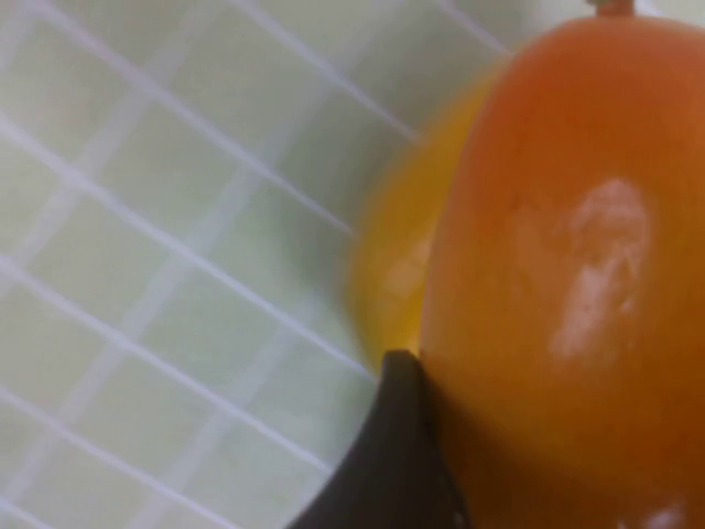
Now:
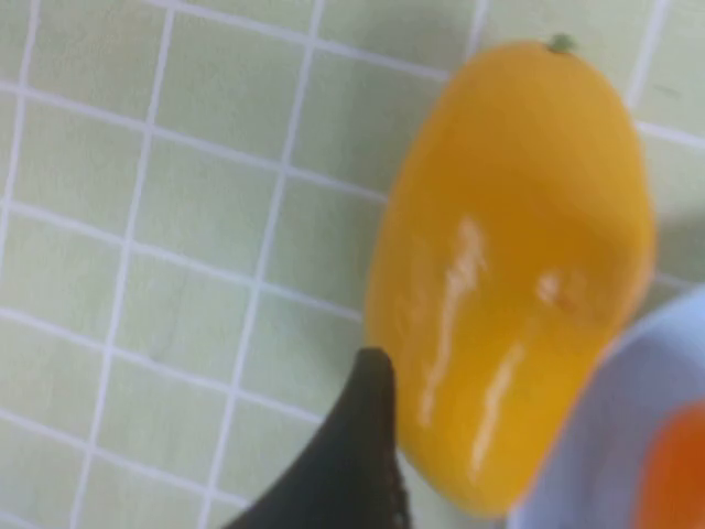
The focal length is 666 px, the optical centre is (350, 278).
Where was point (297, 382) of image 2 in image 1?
[229, 257]
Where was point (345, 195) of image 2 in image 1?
[330, 96]
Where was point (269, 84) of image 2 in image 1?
out of view
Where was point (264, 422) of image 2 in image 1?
[184, 287]
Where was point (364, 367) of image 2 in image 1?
on the gripper
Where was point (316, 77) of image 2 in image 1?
out of view
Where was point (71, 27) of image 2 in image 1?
out of view
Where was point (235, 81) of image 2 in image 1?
out of view
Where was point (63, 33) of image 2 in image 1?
out of view
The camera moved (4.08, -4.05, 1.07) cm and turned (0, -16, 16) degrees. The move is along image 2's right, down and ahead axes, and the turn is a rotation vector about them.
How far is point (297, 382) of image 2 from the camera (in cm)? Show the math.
Match in image 1: (229, 257)
Lens distortion: small
With the camera's turn undone = (229, 257) rotated by (0, 16, -16) degrees = (413, 265)
Disparity in y = 265 − 382 = -117 px
Pixels from centre = 265 − 278 = -13 px
Depth = (focal length × move down − pixels from centre × move ahead) / disparity = (666 × (-4.05) − (-13) × 1.07) / (-117) = (-2697.3 − (-13.91)) / (-117) = -2683.39 / (-117) = 22.9 cm
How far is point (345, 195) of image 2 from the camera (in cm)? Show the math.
Match in image 1: (330, 96)
Lens distortion: small
With the camera's turn undone = (330, 96) rotated by (0, 16, -16) degrees = (465, 79)
Disparity in x = 465 − 345 = 120 px
Pixels from centre = 465 − 350 = 115 px
Depth = (focal length × move right − pixels from centre × move ahead) / disparity = (666 × 4.08 − 115 × 1.07) / 120 = (2717.28 − 123.05) / 120 = 2594.23 / 120 = 21.6 cm
